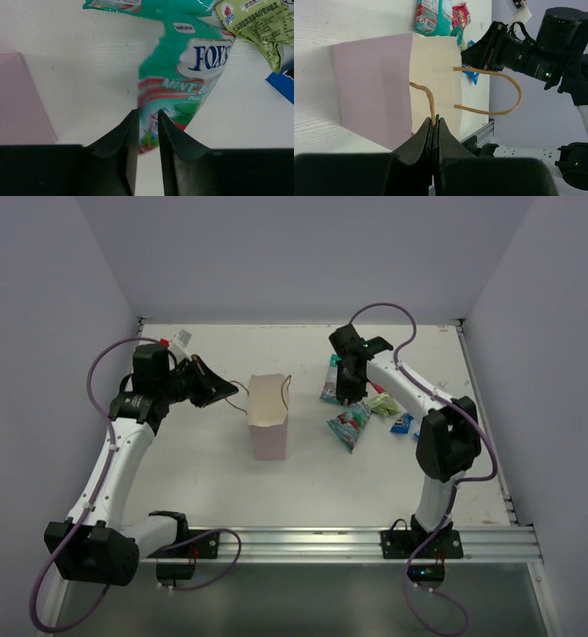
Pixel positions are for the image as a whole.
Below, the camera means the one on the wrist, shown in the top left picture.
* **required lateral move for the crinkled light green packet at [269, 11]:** Right.
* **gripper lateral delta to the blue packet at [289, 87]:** 17 cm right.
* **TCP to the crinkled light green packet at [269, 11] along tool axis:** 10 cm.
